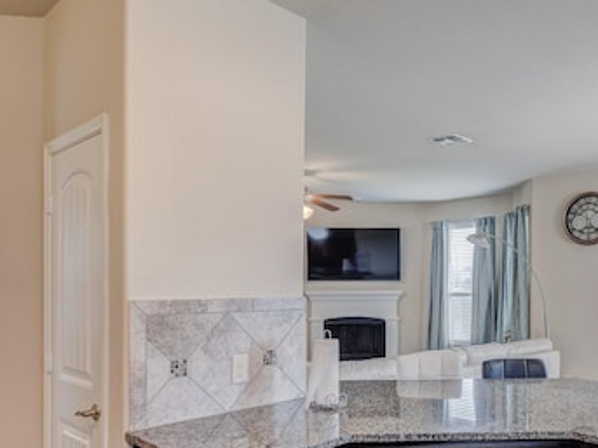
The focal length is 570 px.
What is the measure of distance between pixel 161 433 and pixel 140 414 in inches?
4.6

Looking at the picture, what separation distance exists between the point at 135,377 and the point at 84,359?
43 cm

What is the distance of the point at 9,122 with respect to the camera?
2982 mm

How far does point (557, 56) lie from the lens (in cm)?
304

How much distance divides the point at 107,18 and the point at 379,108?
6.97ft

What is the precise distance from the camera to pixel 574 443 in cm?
186

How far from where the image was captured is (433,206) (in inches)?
322

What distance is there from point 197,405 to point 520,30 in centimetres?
229

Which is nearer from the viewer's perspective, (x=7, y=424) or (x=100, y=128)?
(x=100, y=128)

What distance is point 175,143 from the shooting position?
2.31 metres

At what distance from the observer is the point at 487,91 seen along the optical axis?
3.63 meters

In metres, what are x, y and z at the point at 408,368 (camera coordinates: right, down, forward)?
(0.74, 0.97, 3.68)

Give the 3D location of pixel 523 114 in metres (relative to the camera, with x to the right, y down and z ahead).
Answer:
(1.65, -0.81, 4.04)

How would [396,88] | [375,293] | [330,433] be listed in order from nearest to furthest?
1. [330,433]
2. [396,88]
3. [375,293]

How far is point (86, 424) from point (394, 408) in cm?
125

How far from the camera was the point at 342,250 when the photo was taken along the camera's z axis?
8.23m

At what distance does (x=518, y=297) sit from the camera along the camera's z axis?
654 cm

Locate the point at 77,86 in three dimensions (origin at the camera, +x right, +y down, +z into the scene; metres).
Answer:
(-0.90, -0.56, 2.63)

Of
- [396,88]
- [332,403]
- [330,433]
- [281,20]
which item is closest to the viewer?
[330,433]

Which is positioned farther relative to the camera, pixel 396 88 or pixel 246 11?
pixel 396 88

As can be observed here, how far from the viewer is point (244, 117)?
252 centimetres

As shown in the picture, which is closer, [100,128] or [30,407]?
[100,128]

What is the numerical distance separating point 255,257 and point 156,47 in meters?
0.87
